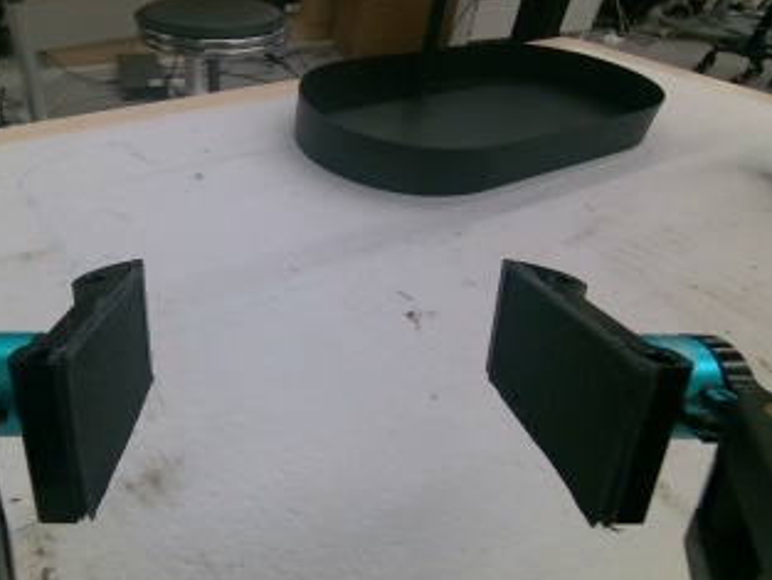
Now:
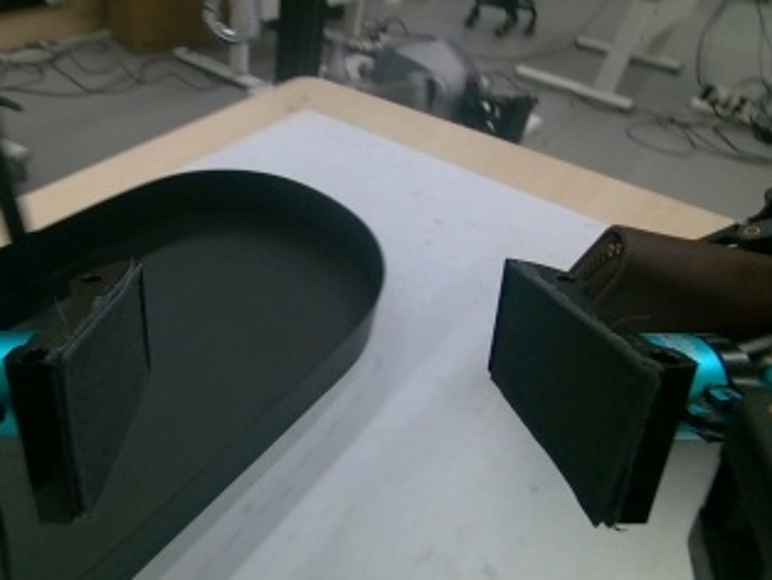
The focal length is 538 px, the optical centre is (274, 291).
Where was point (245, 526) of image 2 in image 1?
[566, 181]
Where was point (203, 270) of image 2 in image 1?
[515, 98]
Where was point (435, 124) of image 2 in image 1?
[684, 71]
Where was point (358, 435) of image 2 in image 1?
[634, 169]
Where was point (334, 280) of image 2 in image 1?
[610, 115]
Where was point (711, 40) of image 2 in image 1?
out of view
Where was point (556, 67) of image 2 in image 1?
out of view
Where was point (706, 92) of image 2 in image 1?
out of view
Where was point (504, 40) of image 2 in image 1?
[741, 89]
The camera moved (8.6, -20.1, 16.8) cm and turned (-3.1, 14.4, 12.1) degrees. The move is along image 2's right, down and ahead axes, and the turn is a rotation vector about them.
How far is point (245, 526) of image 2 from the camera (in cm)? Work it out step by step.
In image 1: (566, 181)
Lens distortion: small
Corrected for the turn = (566, 181) rotated by (3.1, -14.4, -12.1) degrees = (384, 121)
Disparity in y = 121 - 526 = -405 px
Pixels from centre = 121 - 291 = -170 px
Depth = (focal length · move down - pixels from centre · move ahead) / disparity = (538 · (-20.1) - (-170) · 16.8) / (-405) = (-10813.8 - (-2856)) / (-405) = -7957.8 / (-405) = 19.6 cm
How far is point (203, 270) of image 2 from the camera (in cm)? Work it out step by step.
In image 1: (515, 98)
Lens distortion: small
Corrected for the turn = (515, 98) rotated by (3.1, -14.4, -12.1) degrees = (325, 48)
Disparity in y = 48 - 270 = -222 px
Pixels from centre = 48 - 291 = -243 px
Depth = (focal length · move down - pixels from centre · move ahead) / disparity = (538 · (-20.1) - (-243) · 16.8) / (-222) = (-10813.8 - (-4082.4)) / (-222) = -6731.4 / (-222) = 30.3 cm
